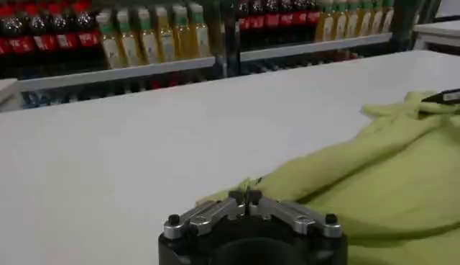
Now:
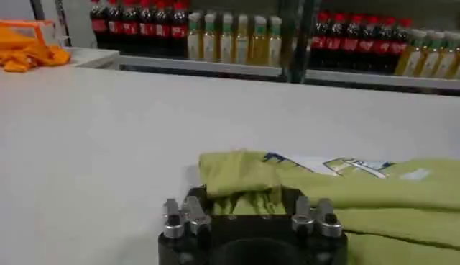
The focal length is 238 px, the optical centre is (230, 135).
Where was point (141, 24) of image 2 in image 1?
[35, 38]
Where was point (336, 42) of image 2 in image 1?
[260, 21]
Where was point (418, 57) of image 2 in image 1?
[331, 22]
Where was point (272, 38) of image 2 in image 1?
[197, 27]
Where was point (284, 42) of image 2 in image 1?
[211, 28]
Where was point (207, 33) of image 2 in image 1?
[124, 34]
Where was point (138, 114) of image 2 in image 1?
[90, 167]
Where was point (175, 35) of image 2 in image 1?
[86, 44]
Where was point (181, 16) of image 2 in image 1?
[86, 19]
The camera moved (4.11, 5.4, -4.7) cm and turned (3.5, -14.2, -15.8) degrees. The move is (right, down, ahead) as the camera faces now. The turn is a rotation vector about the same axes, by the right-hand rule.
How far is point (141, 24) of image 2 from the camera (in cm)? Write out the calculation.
Match in image 1: (35, 38)
Lens distortion: small
Without the rotation = (35, 38) rotated by (-3.5, 14.2, 15.8) degrees = (146, 32)
Parallax in y = 32 - 24 = 8 px, too small to triangulate
Depth: about 103.1 cm
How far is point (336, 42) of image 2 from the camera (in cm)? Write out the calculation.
Match in image 1: (260, 21)
Lens distortion: small
Without the rotation = (260, 21) rotated by (-3.5, 14.2, 15.8) degrees = (351, 51)
Parallax in x = 351 - 336 = 15 px
Pixels from centre = 351 - 230 = 121 px
Depth = (focal length * move right - pixels from centre * move ahead) / parallax = (238 * 4.11 - 121 * (-4.7)) / 15 = (978.18 - (-568.7)) / 15 = 1546.88 / 15 = 103.1 cm
